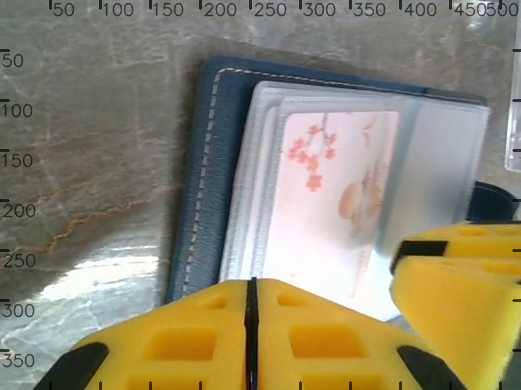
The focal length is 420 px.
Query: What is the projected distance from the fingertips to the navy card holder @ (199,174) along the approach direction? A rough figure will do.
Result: 2 cm
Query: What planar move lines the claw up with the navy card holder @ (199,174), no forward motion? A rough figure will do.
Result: 1 cm left, 2 cm up
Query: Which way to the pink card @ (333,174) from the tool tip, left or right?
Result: Right
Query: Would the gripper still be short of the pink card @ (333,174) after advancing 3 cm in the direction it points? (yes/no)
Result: Yes
